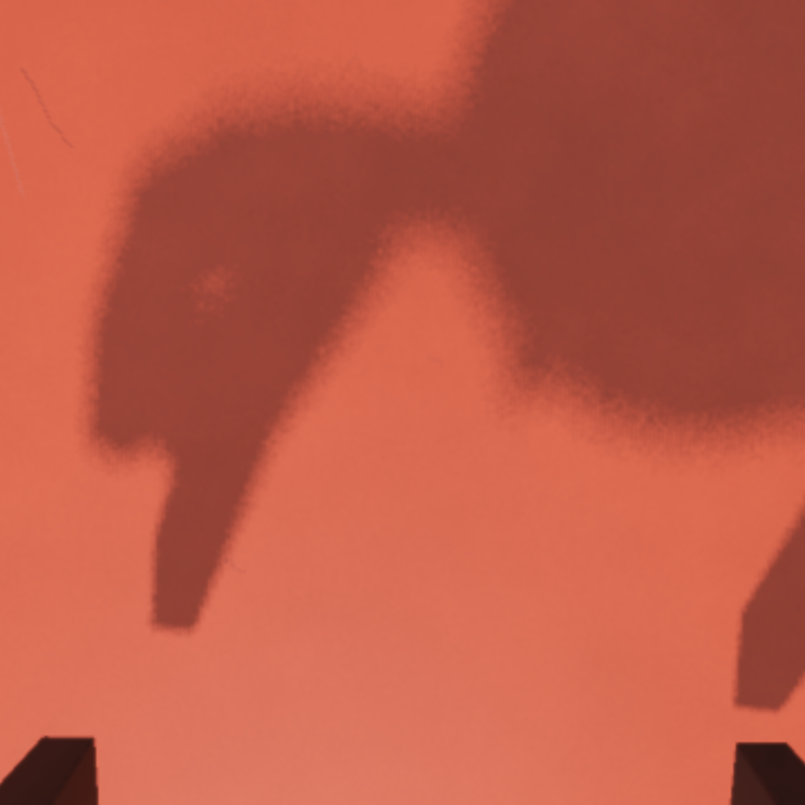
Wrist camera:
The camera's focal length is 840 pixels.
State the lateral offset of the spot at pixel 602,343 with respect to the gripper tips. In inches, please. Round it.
right 1 in
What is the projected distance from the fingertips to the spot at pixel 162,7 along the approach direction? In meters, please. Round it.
0.03 m
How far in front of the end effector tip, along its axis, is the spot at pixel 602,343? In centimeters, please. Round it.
2 cm
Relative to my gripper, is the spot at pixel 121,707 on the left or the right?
left
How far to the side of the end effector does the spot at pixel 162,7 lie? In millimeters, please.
left 32 mm
